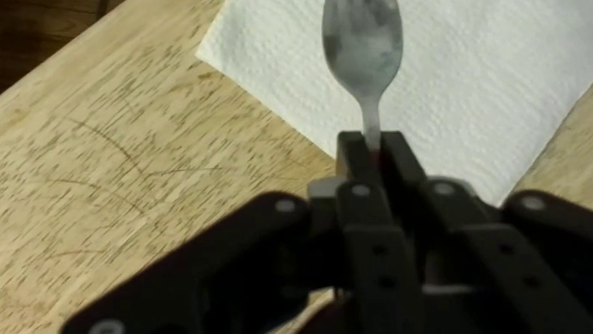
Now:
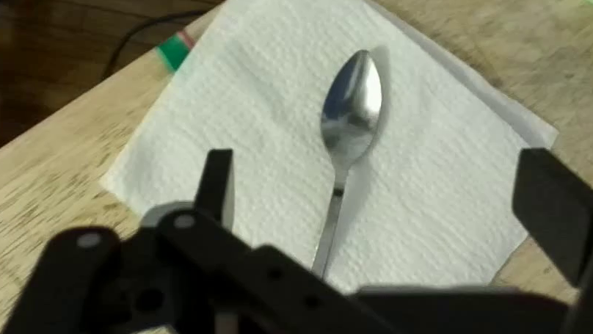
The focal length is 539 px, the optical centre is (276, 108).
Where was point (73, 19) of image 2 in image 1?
out of view
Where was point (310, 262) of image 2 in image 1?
[393, 119]
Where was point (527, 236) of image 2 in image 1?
[590, 85]
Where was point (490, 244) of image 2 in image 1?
[559, 93]
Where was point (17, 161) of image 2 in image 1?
[111, 37]
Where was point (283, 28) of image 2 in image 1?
out of view
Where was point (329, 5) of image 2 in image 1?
out of view
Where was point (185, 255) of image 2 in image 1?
on the gripper
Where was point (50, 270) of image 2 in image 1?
on the gripper
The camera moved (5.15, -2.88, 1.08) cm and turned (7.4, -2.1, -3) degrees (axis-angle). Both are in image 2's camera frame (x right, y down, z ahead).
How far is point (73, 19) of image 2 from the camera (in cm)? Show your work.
In image 1: out of view, so can't triangulate
Estimated depth ~ 110.5 cm
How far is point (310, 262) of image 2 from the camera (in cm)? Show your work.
In image 1: (393, 119)
Lens distortion: small
Corrected for the turn = (393, 119) rotated by (-7.4, 2.1, 3) degrees = (413, 196)
Parallax in x = 413 - 310 = 103 px
Pixels from centre = 413 - 276 = 137 px
Depth = (focal length * move right - pixels from centre * move ahead) / parallax = (539 * 5.15 - 137 * 1.08) / 103 = (2775.85 - 147.96) / 103 = 2627.89 / 103 = 25.5 cm
